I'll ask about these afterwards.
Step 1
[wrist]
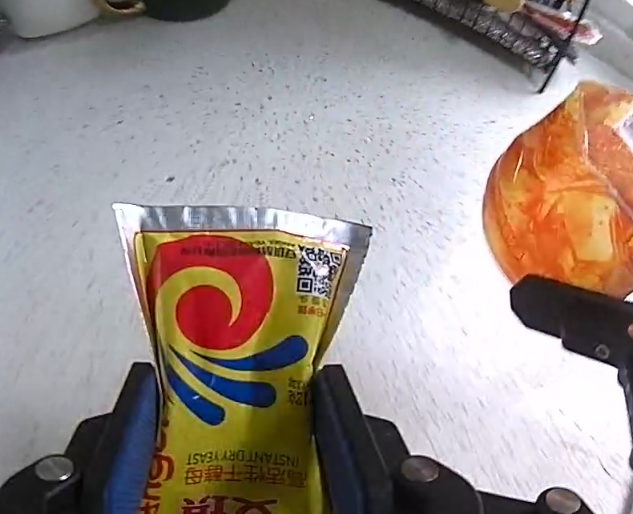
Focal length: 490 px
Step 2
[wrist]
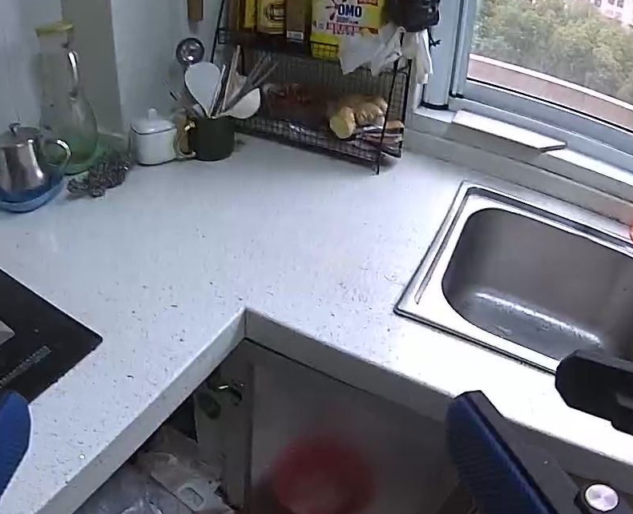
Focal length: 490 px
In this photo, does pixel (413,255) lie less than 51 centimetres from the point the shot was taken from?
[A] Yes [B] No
[B] No
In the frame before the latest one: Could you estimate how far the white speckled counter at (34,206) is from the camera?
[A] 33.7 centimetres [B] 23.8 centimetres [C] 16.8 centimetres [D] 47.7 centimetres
[B] 23.8 centimetres
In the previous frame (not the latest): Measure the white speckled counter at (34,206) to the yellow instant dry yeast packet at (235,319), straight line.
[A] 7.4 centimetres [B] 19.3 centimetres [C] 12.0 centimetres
[B] 19.3 centimetres
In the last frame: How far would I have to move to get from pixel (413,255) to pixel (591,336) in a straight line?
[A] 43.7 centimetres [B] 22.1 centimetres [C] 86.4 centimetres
[A] 43.7 centimetres
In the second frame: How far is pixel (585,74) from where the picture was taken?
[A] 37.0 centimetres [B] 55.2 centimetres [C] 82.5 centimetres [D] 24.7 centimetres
[C] 82.5 centimetres
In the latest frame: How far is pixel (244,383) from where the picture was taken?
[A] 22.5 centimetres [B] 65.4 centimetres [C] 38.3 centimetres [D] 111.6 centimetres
[B] 65.4 centimetres
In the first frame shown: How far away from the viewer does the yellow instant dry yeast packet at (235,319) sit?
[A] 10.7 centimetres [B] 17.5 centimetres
[A] 10.7 centimetres
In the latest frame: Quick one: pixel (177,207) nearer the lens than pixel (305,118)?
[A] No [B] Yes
[B] Yes
